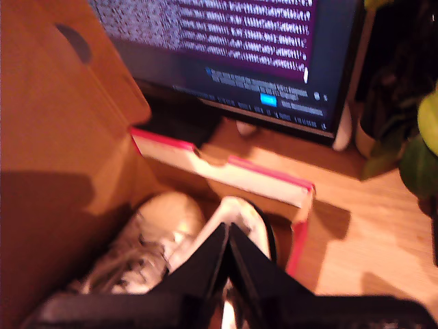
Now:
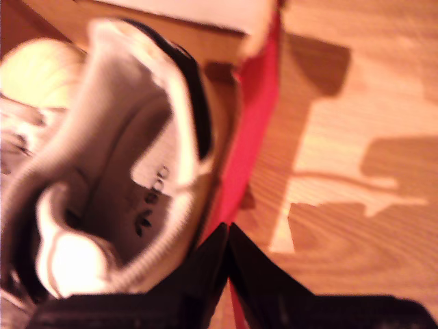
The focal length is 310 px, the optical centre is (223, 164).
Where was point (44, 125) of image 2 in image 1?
[174, 241]
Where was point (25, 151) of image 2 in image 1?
[163, 256]
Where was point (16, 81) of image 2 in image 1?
[160, 215]
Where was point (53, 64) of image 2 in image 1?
[182, 207]
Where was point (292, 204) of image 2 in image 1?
hidden
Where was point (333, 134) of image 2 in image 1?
[343, 263]
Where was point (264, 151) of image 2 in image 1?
[299, 271]
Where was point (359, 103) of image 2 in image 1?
[358, 245]
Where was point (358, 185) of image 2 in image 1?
hidden
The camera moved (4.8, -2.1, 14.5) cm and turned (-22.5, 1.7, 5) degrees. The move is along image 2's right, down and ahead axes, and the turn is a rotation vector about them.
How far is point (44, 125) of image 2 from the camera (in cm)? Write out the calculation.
Same point in image 1: (174, 241)
Lens distortion: small
With the camera's turn undone = (174, 241) rotated by (22.5, -1.7, -5) degrees = (167, 122)
Disparity in x = 167 - 44 = 123 px
Pixels from centre = 167 - 223 = -56 px
Depth = (focal length * move right - pixels from centre * move ahead) / disparity = (310 * 4.8 - (-56) * 14.5) / 123 = (1488 - (-812)) / 123 = 2300 / 123 = 18.7 cm
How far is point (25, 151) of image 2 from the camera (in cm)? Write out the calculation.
Same point in image 1: (163, 256)
Lens distortion: small
With the camera's turn undone = (163, 256) rotated by (22.5, -1.7, -5) degrees = (159, 137)
Disparity in x = 159 - 25 = 134 px
Pixels from centre = 159 - 223 = -64 px
Depth = (focal length * move right - pixels from centre * move ahead) / disparity = (310 * 4.8 - (-64) * 14.5) / 134 = (1488 - (-928)) / 134 = 2416 / 134 = 18.0 cm
